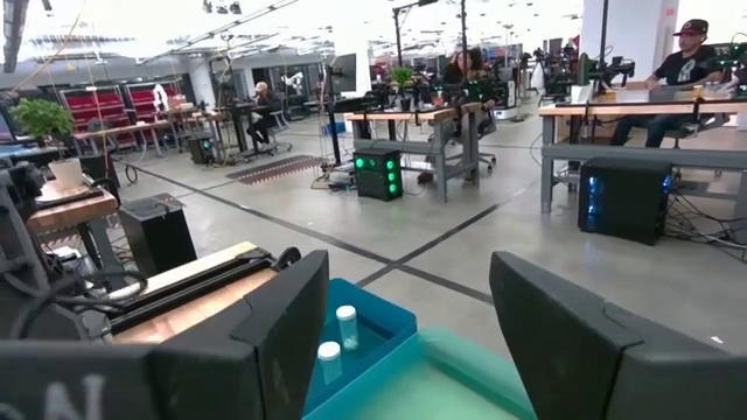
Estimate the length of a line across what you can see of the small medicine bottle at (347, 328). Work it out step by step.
Physical size: about 6.8 cm
Endpoints: (344, 305), (351, 349)
Apparent size = sqrt((351 - 344)^2 + (349 - 305)^2) = 45 px
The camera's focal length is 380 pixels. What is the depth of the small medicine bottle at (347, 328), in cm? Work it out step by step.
Distance from the camera = focal length * physical size / apparent size = 380 * 6.8 / 45 = 57.4 cm
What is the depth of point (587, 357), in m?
0.065
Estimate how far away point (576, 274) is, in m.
2.277
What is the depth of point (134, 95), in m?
5.560
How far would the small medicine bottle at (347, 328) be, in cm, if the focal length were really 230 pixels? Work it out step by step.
Distance from the camera = focal length * physical size / apparent size = 230 * 6.8 / 45 = 34.8 cm
